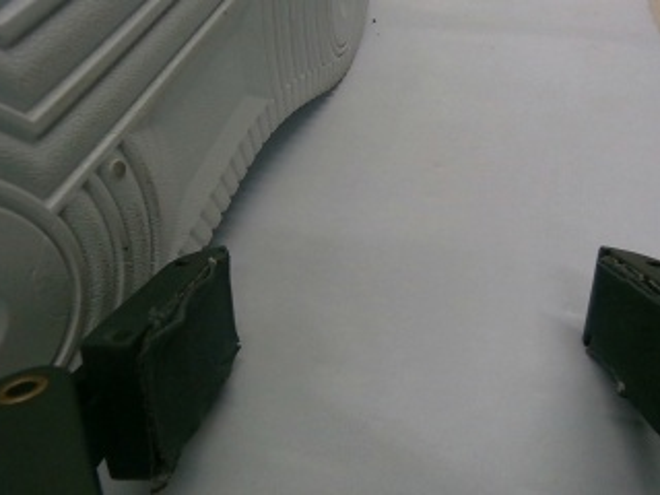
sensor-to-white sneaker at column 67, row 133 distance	0.07 m
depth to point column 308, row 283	0.12 m
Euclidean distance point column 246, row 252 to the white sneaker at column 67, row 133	0.06 m
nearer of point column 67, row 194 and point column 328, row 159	point column 67, row 194
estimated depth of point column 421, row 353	0.10 m
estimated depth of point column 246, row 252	0.13 m
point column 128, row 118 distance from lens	0.08 m
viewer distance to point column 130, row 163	0.09 m
